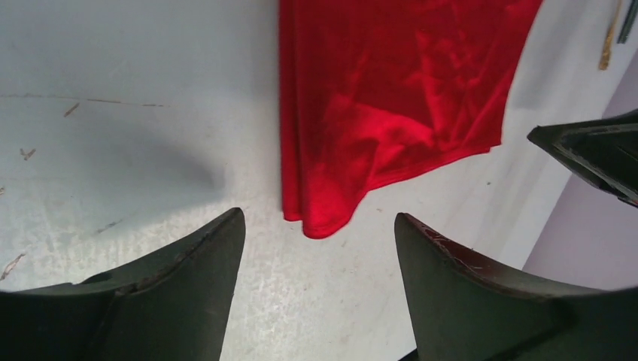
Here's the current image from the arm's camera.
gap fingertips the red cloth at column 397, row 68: 10.5 centimetres
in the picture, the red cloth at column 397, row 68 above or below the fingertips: above
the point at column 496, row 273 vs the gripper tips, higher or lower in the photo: lower
